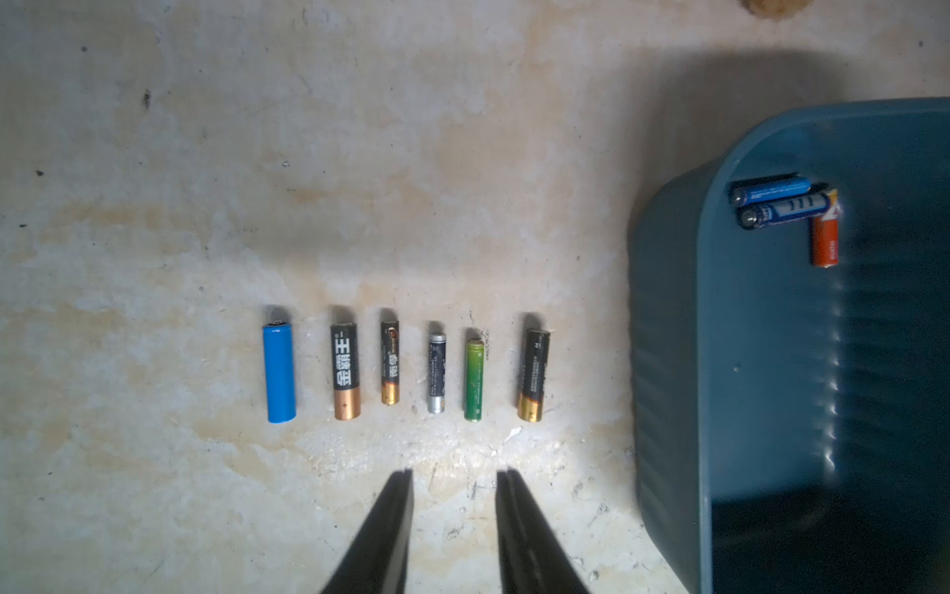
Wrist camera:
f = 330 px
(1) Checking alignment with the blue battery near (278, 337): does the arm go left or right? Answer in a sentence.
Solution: To grasp the blue battery near (278, 337), the jaws have to slide left.
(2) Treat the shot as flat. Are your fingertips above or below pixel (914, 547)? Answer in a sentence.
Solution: In the shot, the fingertips are above pixel (914, 547).
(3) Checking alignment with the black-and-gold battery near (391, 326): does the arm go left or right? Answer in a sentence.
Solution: To grasp the black-and-gold battery near (391, 326), the jaws have to slide left.
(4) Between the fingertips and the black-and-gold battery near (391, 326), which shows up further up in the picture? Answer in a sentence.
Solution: The black-and-gold battery near (391, 326) is further up in the picture.
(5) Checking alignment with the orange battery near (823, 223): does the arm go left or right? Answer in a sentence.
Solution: To grasp the orange battery near (823, 223), the jaws have to slide right.
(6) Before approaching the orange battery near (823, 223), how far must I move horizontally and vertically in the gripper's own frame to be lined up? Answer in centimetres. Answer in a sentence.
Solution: In the gripper frame, pointing the fingers straight at the orange battery near (823, 223) calls for a shift of 21.5 cm to the right and 3.5 cm up.
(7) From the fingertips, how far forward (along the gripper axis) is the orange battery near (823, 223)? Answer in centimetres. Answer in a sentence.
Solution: The along-axis distance from the fingertips to the orange battery near (823, 223) works out to 13.3 cm.
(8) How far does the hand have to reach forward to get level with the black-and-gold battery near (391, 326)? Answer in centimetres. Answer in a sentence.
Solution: Along the gripper's pointing direction, the black-and-gold battery near (391, 326) lies ahead of the fingertips by 9.2 cm.
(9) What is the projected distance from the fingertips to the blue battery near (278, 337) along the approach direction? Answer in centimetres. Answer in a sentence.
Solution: For the fingertips to be even with the blue battery near (278, 337), the arm must advance 8.2 cm.
